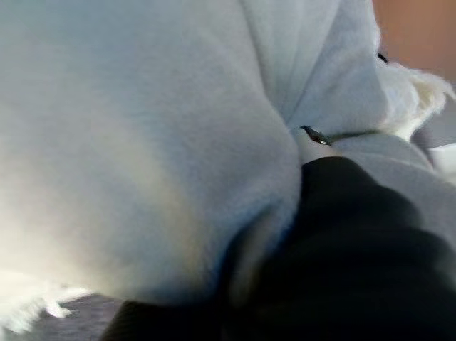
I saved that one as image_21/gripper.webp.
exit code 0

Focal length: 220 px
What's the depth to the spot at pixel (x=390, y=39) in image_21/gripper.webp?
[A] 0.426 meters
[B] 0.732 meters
B
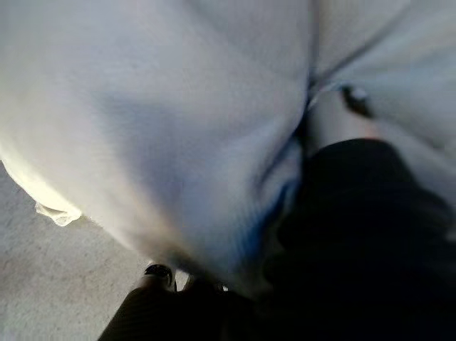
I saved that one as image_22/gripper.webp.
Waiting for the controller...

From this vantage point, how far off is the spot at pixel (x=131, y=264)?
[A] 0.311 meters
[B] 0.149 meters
A
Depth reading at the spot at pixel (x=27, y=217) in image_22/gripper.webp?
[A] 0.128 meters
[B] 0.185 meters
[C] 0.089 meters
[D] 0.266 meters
D
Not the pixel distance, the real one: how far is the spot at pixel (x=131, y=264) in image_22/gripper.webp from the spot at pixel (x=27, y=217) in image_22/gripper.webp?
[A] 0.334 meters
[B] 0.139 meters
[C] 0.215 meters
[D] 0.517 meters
B
